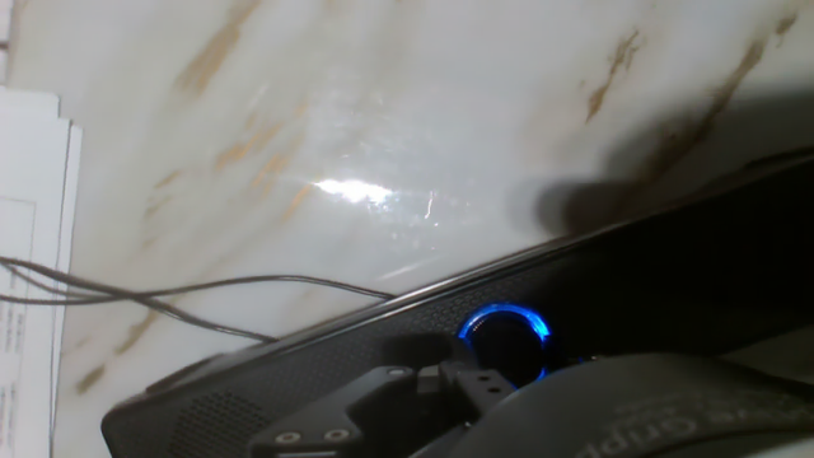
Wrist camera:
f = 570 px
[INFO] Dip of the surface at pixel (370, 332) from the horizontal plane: 2°
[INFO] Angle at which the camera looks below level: 84°
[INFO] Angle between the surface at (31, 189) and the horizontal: 0°
